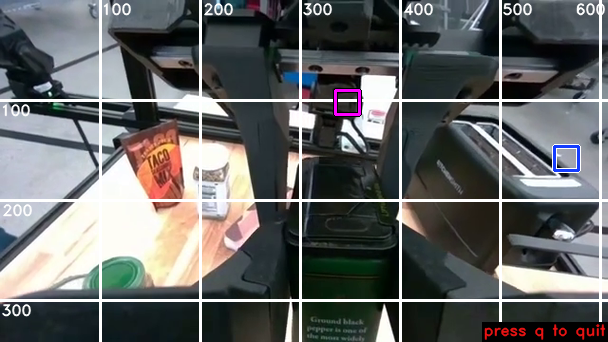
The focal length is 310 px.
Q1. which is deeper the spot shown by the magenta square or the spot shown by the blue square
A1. The spot shown by the blue square is the farther one.

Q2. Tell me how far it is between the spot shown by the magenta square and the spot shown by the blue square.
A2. They're about 266.1 cm apart.

